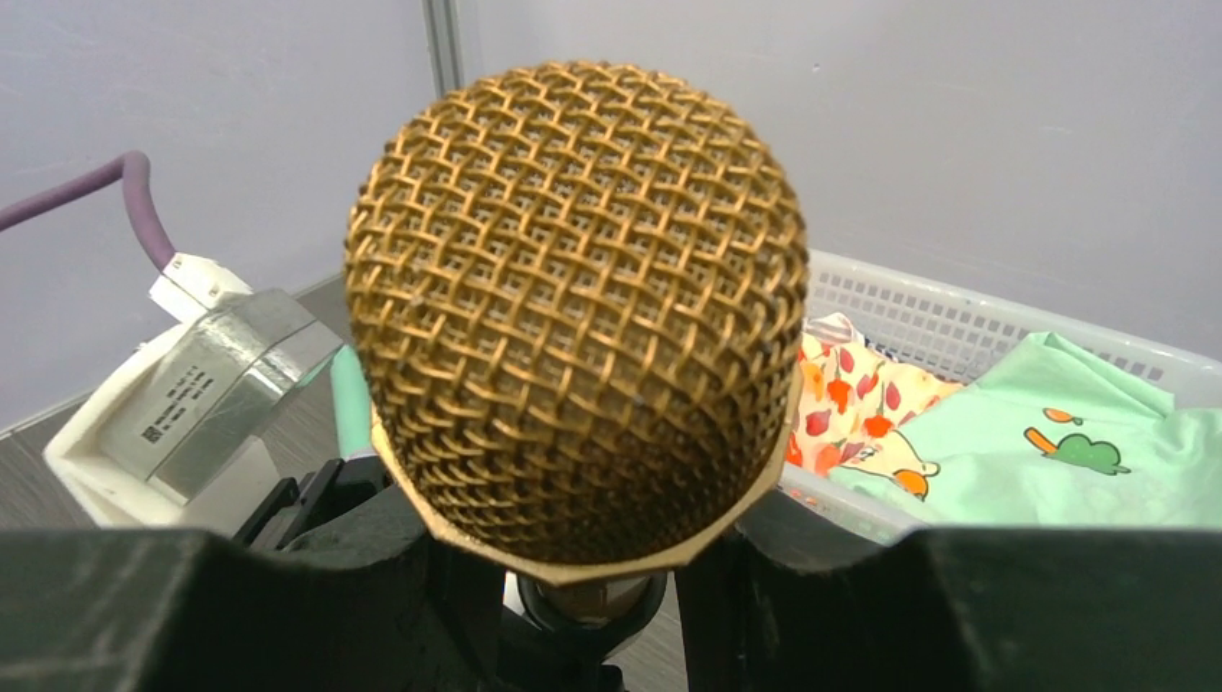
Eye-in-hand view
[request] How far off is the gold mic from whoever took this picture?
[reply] 6.2 centimetres
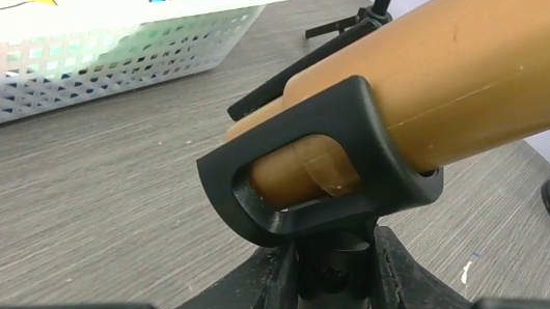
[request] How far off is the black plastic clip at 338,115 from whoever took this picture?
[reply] 8.2 centimetres
